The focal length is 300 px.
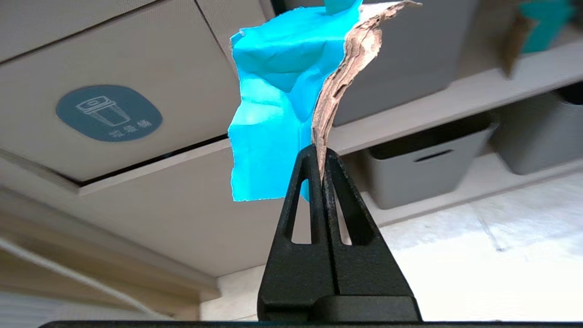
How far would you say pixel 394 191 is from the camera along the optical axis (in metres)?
0.738

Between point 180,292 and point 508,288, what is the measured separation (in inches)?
32.66

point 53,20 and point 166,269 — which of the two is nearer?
point 53,20

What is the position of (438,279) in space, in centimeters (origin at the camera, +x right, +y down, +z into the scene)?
(38.3, 29.4, 76.8)

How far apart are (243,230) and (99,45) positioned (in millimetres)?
467

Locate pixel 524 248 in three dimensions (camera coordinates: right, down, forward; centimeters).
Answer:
(59.3, 20.9, 75.1)

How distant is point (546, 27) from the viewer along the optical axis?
47.2 centimetres

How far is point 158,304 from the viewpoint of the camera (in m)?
0.746

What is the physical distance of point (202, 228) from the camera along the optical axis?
611 millimetres

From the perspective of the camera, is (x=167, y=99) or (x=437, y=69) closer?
(x=167, y=99)

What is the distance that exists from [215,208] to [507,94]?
537mm

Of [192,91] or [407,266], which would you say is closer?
[192,91]

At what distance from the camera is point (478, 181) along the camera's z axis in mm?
827

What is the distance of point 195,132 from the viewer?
0.413 meters

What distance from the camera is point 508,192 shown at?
0.825m

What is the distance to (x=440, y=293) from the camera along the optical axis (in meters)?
0.752

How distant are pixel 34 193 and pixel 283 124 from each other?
1.482 ft
